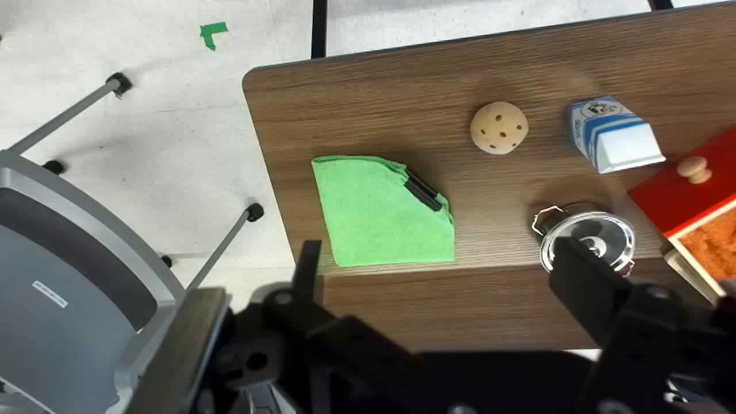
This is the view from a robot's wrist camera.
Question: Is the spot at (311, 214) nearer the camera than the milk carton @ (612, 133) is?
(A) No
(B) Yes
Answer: A

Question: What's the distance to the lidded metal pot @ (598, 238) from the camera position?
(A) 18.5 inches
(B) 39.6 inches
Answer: A

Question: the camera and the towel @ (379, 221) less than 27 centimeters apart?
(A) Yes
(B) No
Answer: B

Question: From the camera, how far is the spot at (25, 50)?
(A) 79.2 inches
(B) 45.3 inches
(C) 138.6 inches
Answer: B

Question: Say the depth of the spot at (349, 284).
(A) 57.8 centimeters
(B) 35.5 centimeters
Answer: A

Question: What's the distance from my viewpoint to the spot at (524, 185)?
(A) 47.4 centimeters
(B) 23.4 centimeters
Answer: A

